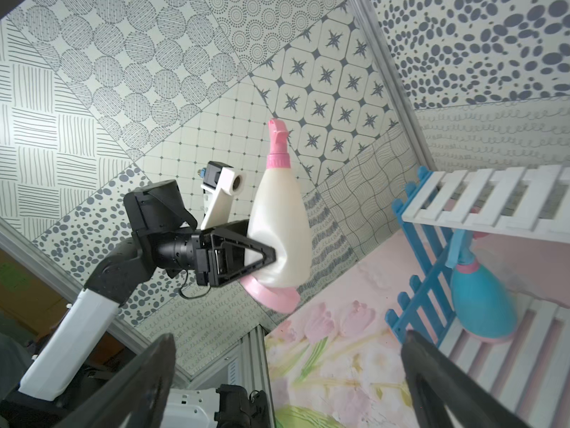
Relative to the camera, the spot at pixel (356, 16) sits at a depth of 0.607 metres.
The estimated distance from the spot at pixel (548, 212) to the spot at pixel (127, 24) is 0.773 metres.
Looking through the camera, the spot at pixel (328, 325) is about 0.649 metres away.
